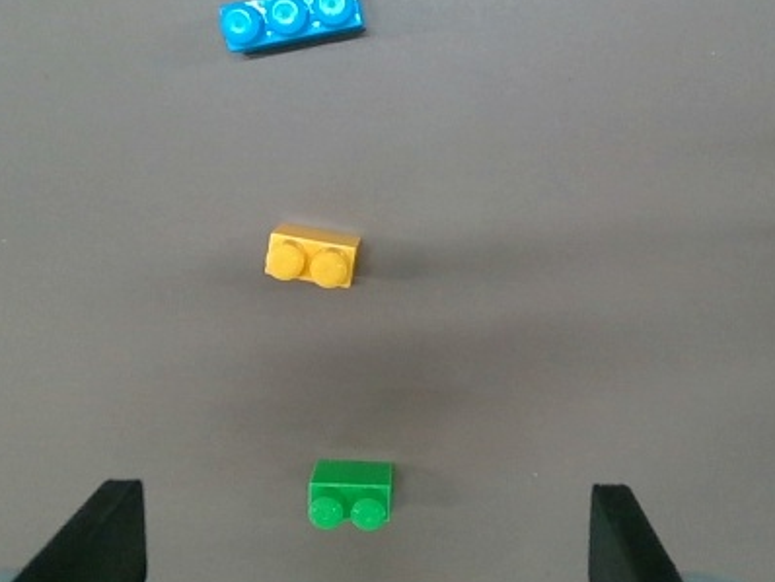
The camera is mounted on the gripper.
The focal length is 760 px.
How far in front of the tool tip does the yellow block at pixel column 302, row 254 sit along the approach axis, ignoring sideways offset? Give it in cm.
37.7
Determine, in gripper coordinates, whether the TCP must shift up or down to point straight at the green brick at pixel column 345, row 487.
down
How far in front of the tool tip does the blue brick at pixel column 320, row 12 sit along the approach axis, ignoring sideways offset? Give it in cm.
35.5
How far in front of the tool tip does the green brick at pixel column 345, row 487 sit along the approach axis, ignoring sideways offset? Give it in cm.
40.3
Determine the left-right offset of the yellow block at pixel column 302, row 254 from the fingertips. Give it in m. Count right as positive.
-0.073
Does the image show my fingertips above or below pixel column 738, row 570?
above
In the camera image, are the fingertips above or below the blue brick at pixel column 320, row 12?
below
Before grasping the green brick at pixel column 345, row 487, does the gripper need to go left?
yes
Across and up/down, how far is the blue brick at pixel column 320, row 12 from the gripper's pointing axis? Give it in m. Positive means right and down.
-0.056, -0.167
